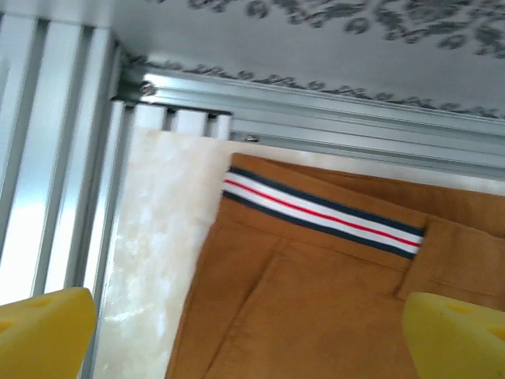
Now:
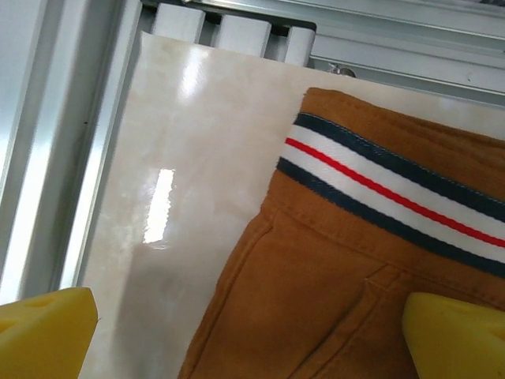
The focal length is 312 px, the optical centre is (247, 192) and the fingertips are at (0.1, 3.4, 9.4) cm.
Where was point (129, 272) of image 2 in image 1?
[139, 269]
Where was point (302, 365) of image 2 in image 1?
[248, 297]
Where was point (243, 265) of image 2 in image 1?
[210, 250]
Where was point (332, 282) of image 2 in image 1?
[259, 250]
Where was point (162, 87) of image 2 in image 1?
[148, 157]
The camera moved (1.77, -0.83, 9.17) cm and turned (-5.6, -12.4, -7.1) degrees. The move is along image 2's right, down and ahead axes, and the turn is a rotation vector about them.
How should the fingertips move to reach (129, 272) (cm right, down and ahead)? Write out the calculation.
Same point in image 1: (139, 269)
Lens distortion: small
Corrected for the turn = (139, 269) rotated by (5.6, 12.4, 7.1) degrees = (205, 225)
Disparity in x = 205 − 129 = 76 px
Pixels from centre = 205 − 247 = -42 px
Depth = (focal length × move right − pixels from centre × move ahead) / disparity = (312 × 1.77 − (-42) × 9.17) / 76 = (552.24 − (-385.14)) / 76 = 937.38 / 76 = 12.3 cm
Right of the camera = (x − centre x) × depth / focal length = (129 − 247) × 12.3 / 312 = -4.7 cm
Down from the camera = (y − centre y) × depth / focal length = (272 − 192) × 12.3 / 312 = 3.2 cm
From the fingertips = (right, down, depth) − fingertips = (-4.7, 3.2, 12.3) − (0.1, 3.4, 9.4) = (-4.8, -0.2, 2.9) cm
Would the fingertips close on that exact spot? no
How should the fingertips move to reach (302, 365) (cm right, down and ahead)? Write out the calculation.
Same point in image 1: (248, 297)
Lens distortion: small
Corrected for the turn = (248, 297) rotated by (5.6, 12.4, 7.1) degrees = (304, 269)
Disparity in y = 269 − 365 = -96 px
Pixels from centre = 269 − 192 = 77 px
Depth = (focal length × move down − pixels from centre × move ahead) / disparity = (312 × (-0.83) − 77 × 9.17) / (-96) = (-258.96 − 706.09) / (-96) = -965.05 / (-96) = 10.1 cm
Right of the camera = (x − centre x) × depth / focal length = (302 − 247) × 10.1 / 312 = 1.8 cm
Down from the camera = (y − centre y) × depth / focal length = (365 − 192) × 10.1 / 312 = 5.6 cm
From the fingertips = (right, down, depth) − fingertips = (1.8, 5.6, 10.1) − (0.1, 3.4, 9.4) = (1.7, 2.2, 0.7) cm
Would the fingertips close on that exact spot? no
